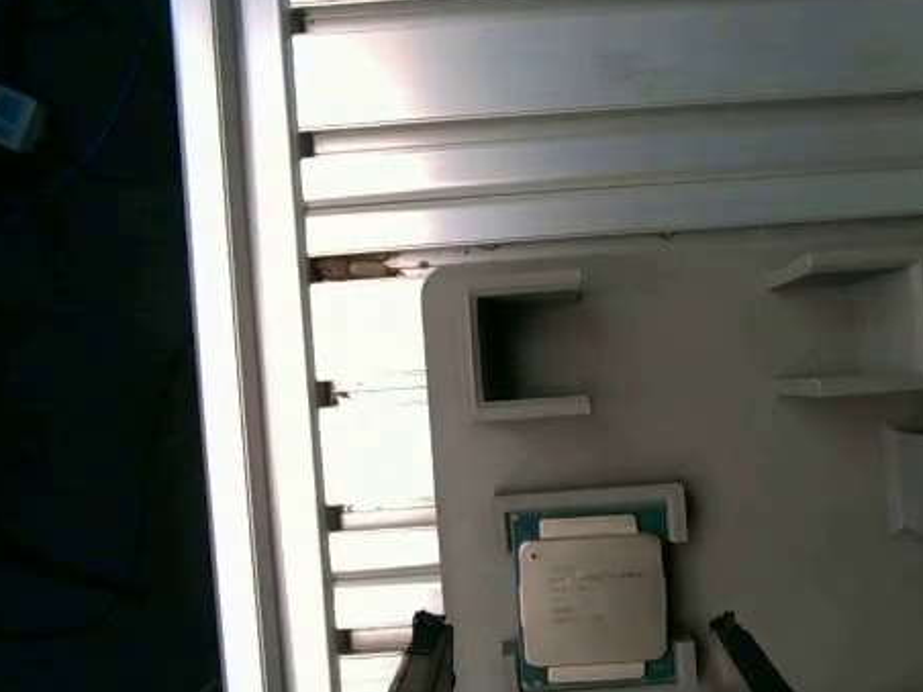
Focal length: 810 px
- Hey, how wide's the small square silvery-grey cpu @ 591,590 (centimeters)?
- 4.2cm
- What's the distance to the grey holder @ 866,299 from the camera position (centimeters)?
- 24.3cm
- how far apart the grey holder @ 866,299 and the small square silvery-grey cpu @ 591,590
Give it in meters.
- 0.120m
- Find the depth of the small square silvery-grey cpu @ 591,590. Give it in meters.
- 0.237m
